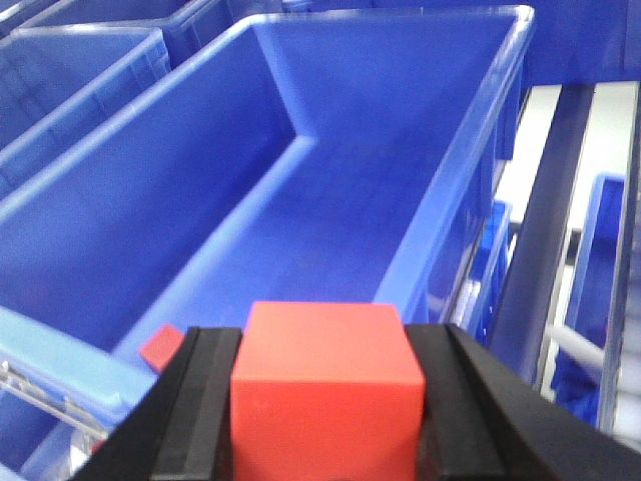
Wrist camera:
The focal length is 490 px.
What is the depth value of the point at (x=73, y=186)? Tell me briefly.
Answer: About 45.3 cm.
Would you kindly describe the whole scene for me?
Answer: A dark gripper holds a bright red-orange block in the foreground, in front of an open blue plastic bin. A small red piece is visible inside the bin near its front edge. More blue bins and long grey bars can be seen around it.
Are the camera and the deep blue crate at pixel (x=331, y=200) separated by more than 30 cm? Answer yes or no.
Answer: Yes
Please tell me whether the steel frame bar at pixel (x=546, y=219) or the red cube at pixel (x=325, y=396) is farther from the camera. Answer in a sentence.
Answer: I think the steel frame bar.
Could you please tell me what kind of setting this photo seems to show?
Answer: A storage rack with plastic bins
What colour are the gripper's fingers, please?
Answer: Black or dark grey
